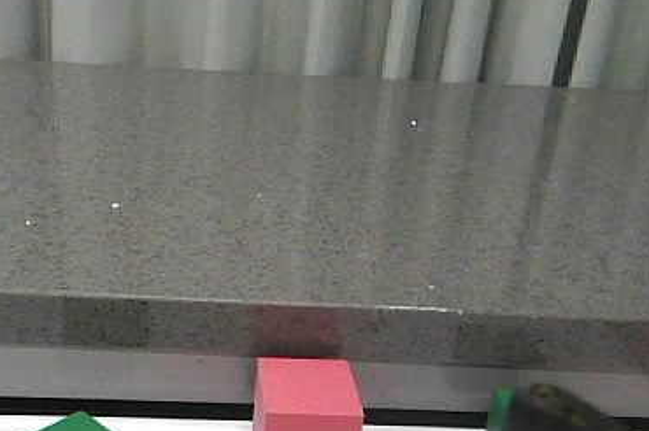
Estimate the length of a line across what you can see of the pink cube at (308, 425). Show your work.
Actual size ≈ 6.2 cm
Opposite edges: (255, 424), (360, 427)
Size in the image = sqrt((360 - 255)^2 + (427 - 424)^2) = 105 px
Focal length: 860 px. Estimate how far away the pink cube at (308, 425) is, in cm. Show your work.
Distance from the camera = focal length * actual size / size in the image = 860 * 6.2 / 105 = 50.8 cm
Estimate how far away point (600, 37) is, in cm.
110.4
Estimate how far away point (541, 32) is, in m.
1.095
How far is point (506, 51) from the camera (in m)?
1.126
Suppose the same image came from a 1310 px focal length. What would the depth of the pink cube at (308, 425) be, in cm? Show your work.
Distance from the camera = focal length * actual size / size in the image = 1310 * 6.2 / 105 = 77.4 cm
